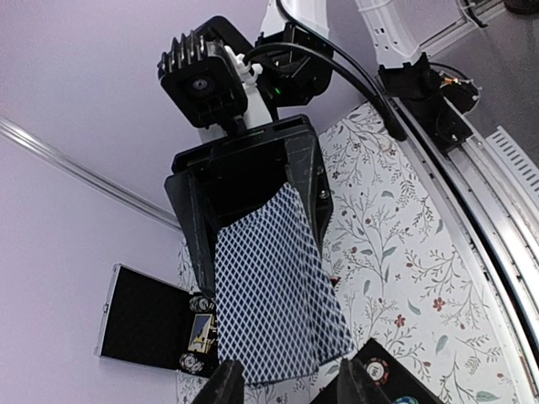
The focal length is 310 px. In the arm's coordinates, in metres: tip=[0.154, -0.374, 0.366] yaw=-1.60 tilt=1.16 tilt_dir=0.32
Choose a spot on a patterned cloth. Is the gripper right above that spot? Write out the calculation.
Patterned cloth: pixel (283, 324)
Spot straight below the gripper: (458, 376)
Error right in the picture ~ -0.023 m
Error up in the picture ~ 0.026 m
Picture right, in the arm's axes = (cos(yaw), sin(yaw)) = (cos(-1.60), sin(-1.60)) = (-0.029, -1.000)
Picture up, in the arm's axes = (-sin(yaw), cos(yaw)) = (1.000, -0.029)
Move = error right * picture right + error up * picture up = -0.023 * (-0.029, -1.000) + 0.026 * (1.000, -0.029) = (0.027, 0.022) m
Goal = tip + move = (0.154, -0.374) + (0.027, 0.022) = (0.181, -0.352) m
Length of the move = sqrt(0.027**2 + 0.022**2) = 0.035 m
Lined up (within 0.02 m)? 0.035 >= 0.02, so no
